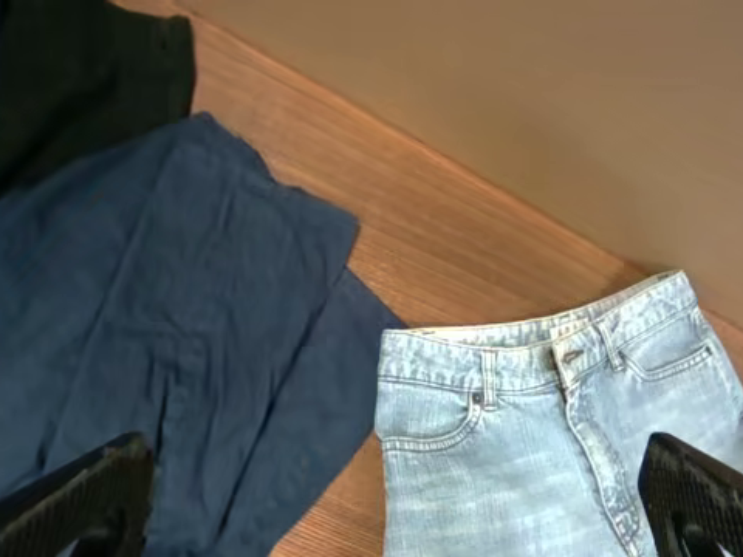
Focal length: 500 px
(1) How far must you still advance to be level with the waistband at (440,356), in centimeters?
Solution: about 29 centimeters
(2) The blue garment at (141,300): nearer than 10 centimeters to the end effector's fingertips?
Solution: no
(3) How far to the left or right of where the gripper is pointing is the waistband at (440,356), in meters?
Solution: right by 0.03 meters
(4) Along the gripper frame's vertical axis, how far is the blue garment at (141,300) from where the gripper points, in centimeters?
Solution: down by 9 centimeters
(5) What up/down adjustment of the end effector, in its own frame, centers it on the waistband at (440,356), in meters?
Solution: down by 0.18 meters
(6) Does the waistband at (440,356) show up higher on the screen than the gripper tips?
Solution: yes
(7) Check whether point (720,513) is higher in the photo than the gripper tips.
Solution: no
